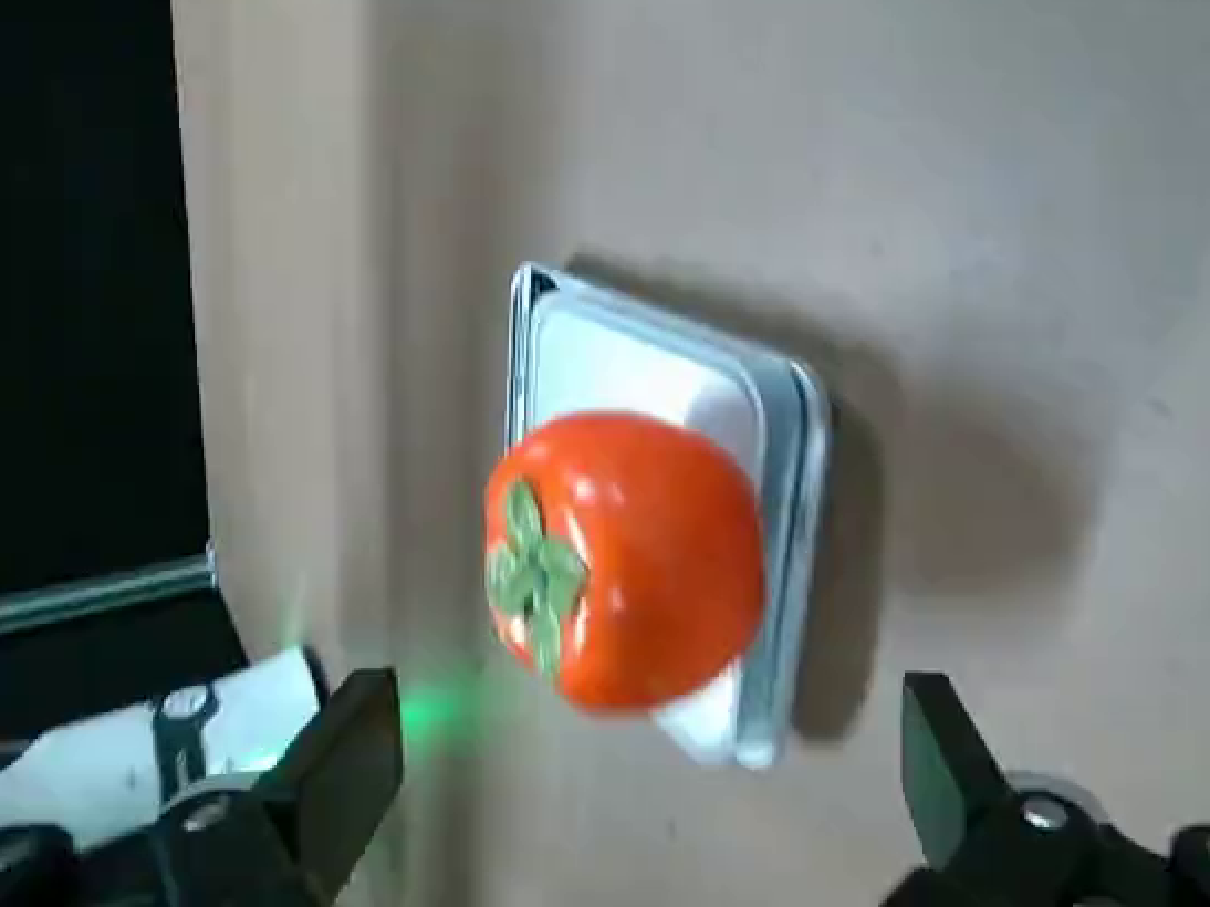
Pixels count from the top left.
**Question:** Before I do anything, I need to know how wide the tomato is. A rough figure will do. Use a full sentence.
**Answer:** From the image, the width of the tomato is estimated at 75 millimetres.

**Question:** Can you tell how far the tomato is from the camera? A rough figure will do. Tell me briefly.
**Answer:** Measured from the camera, the tomato is 207 millimetres away.

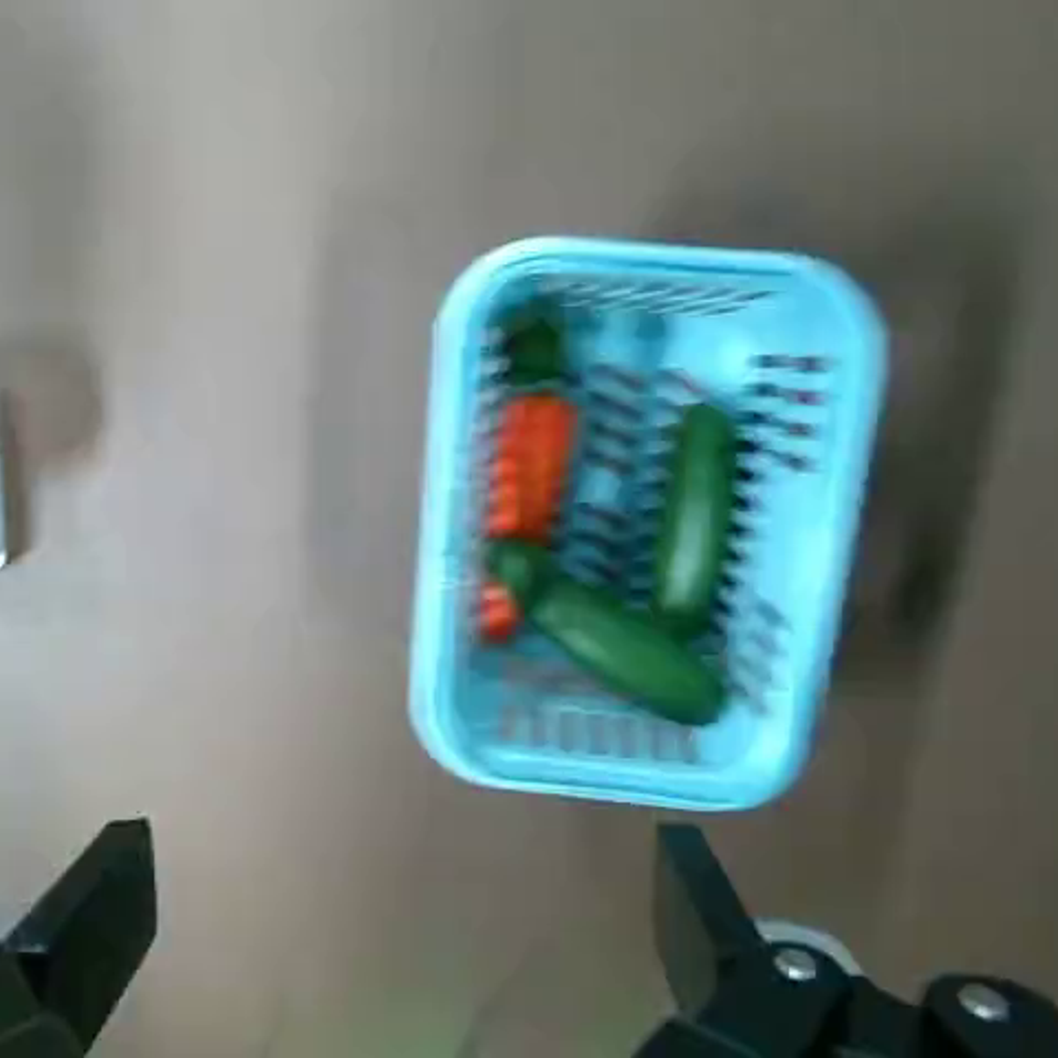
**Question:** Before I do anything, I need to know how wide the light-blue shopping basket is. A rough figure will do. Use a full sentence.
**Answer:** From the image, the width of the light-blue shopping basket is estimated at 205 millimetres.

**Question:** Can you tell how far the light-blue shopping basket is from the camera? A rough figure will do. Use a full sentence.
**Answer:** Measured from the camera, the light-blue shopping basket is 489 millimetres away.

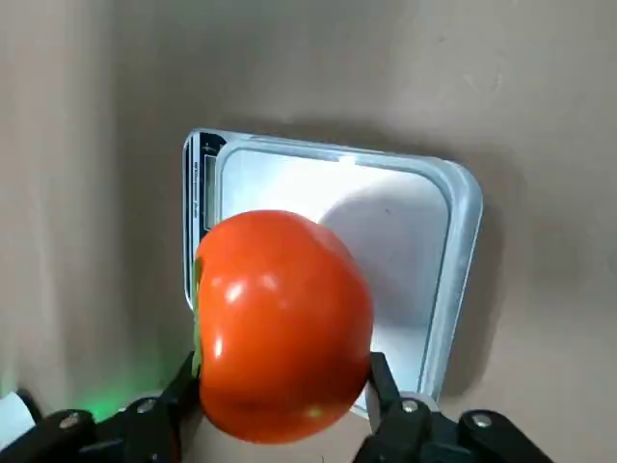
**Question:** Can you tell how far the tomato is from the camera? A rough figure will do. Tell me briefly.
**Answer:** Measured from the camera, the tomato is 118 millimetres away.

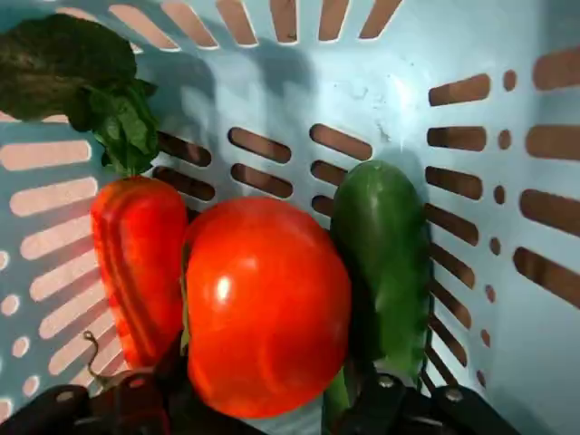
**Question:** Can you tell how far the basket is from the camera? A rough figure will do. Tell me briefly.
**Answer:** Measured from the camera, the basket is 121 millimetres away.

